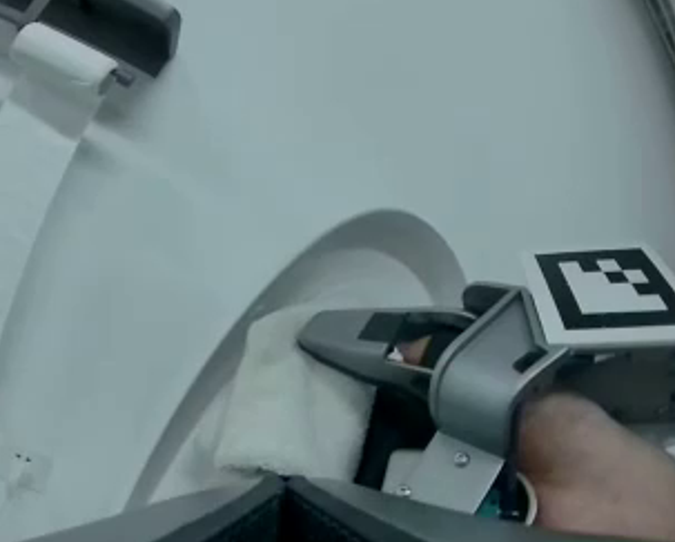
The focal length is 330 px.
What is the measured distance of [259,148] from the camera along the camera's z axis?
1.427 ft

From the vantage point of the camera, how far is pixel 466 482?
98 millimetres

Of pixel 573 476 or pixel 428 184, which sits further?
pixel 428 184

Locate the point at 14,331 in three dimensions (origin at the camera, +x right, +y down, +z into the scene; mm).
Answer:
(-415, 66, 311)

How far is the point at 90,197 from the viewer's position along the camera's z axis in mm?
345

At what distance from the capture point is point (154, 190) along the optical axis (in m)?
0.381

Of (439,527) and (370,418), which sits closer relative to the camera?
(439,527)

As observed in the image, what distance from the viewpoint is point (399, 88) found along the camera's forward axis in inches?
20.46

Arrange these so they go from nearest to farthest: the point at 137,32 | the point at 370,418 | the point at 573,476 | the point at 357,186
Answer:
the point at 573,476, the point at 370,418, the point at 137,32, the point at 357,186

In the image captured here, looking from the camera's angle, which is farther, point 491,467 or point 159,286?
point 159,286

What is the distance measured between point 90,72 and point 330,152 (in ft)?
1.048

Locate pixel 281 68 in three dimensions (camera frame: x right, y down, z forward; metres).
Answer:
(-0.068, -0.282, 0.433)

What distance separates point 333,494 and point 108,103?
1.531ft

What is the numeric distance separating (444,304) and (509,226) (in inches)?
13.63

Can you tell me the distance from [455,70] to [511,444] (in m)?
0.643

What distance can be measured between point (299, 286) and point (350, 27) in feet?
1.389

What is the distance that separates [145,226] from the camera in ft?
1.251

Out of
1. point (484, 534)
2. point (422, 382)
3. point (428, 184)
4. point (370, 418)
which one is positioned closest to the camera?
point (484, 534)

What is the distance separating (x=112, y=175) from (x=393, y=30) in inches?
18.76

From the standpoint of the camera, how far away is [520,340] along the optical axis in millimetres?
114

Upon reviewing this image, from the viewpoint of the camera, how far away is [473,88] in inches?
23.24

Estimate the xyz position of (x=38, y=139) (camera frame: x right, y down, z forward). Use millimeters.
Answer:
(-313, -156, 272)

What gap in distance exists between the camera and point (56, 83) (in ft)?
0.838
